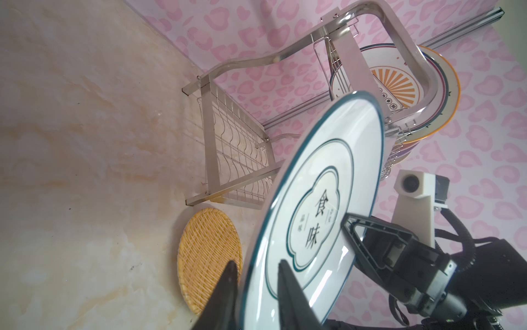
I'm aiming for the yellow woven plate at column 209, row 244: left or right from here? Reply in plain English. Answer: Left, judging by the image.
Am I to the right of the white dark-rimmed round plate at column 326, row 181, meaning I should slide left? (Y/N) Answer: N
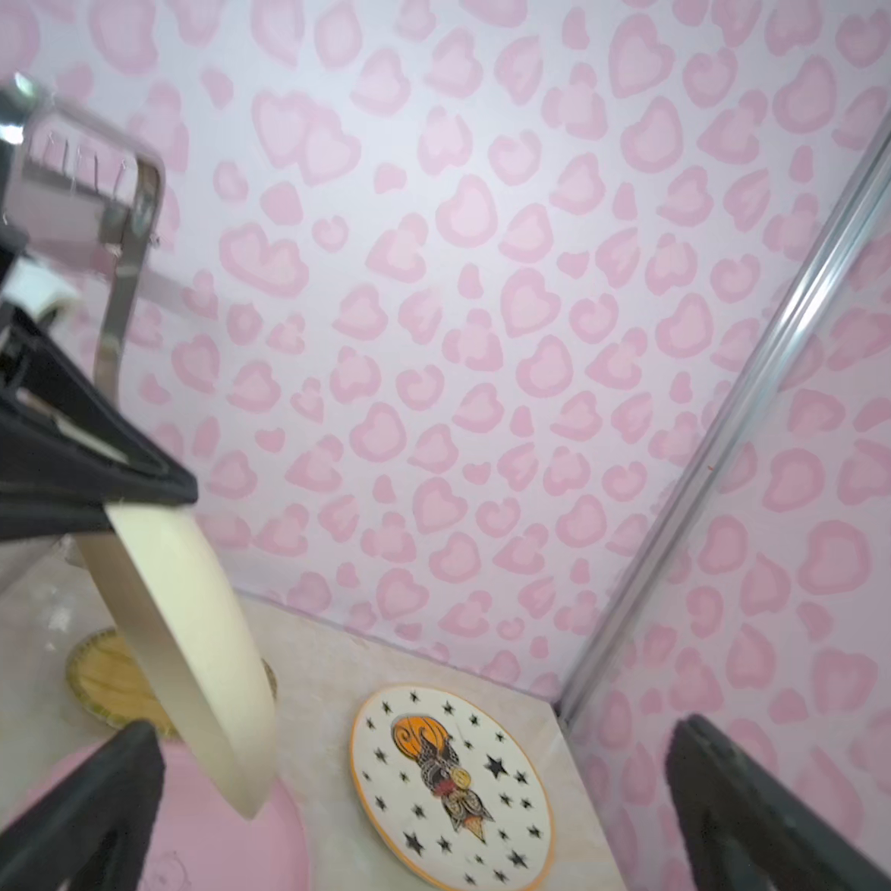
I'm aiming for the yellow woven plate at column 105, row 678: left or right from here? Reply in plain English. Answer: Left, judging by the image.
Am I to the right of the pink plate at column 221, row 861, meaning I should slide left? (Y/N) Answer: Y
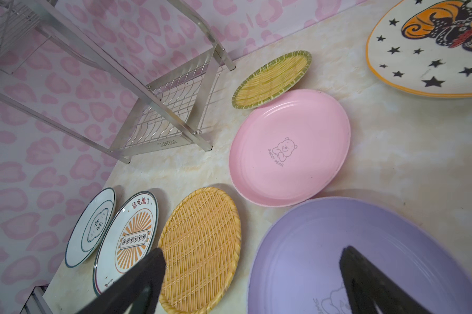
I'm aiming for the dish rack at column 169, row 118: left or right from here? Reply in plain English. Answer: Left, judging by the image.
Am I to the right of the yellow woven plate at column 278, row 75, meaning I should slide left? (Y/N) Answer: N
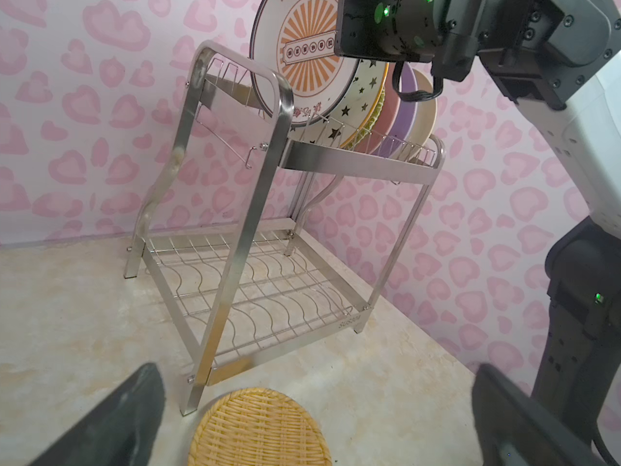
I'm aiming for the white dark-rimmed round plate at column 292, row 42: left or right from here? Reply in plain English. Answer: Left, judging by the image.
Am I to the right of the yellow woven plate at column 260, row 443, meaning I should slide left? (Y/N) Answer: Y
